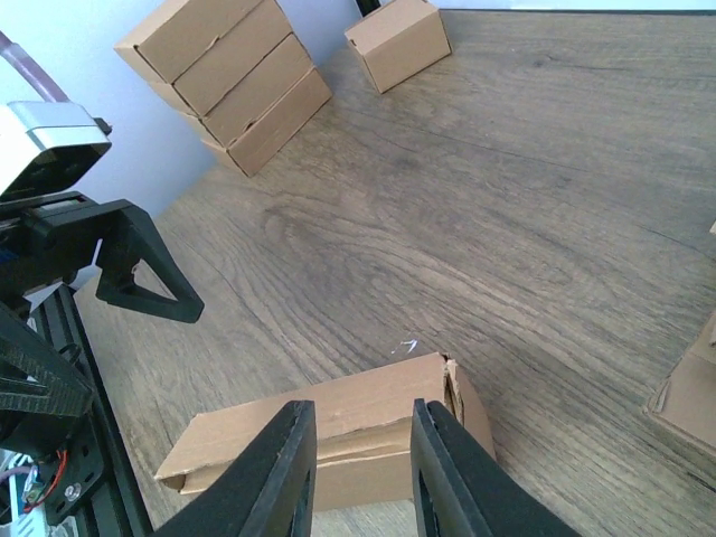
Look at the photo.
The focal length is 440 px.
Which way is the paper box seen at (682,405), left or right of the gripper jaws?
Right
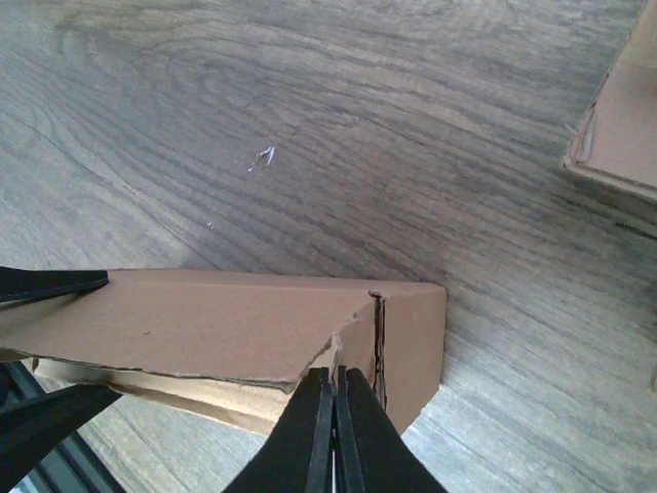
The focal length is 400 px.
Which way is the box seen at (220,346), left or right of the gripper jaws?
Left
